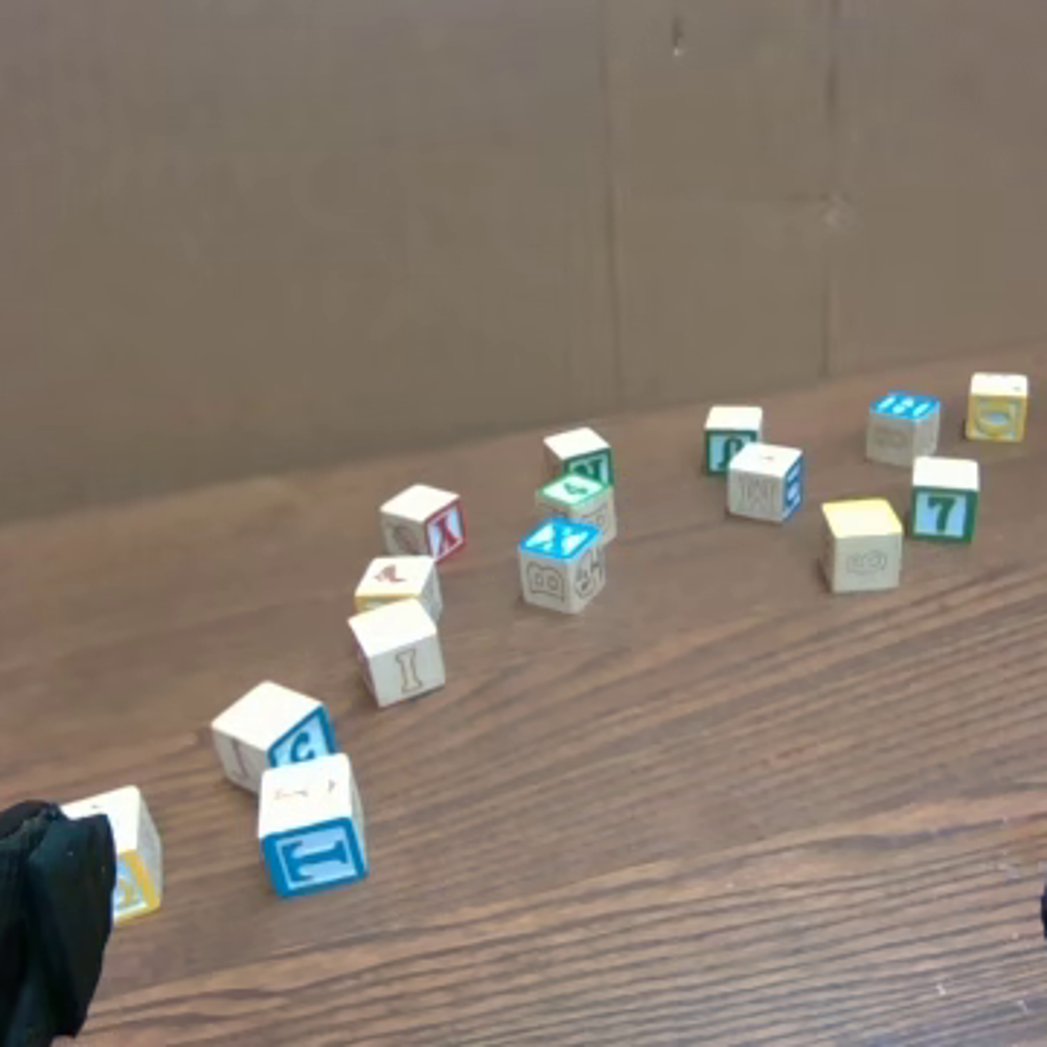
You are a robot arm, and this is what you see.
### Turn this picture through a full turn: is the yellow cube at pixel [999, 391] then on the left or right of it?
Right

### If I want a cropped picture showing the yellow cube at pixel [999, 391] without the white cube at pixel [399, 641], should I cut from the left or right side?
Left

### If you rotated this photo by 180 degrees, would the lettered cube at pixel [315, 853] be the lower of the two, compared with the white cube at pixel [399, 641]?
No

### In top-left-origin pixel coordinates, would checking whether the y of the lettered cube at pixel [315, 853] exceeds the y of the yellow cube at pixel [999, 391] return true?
Yes

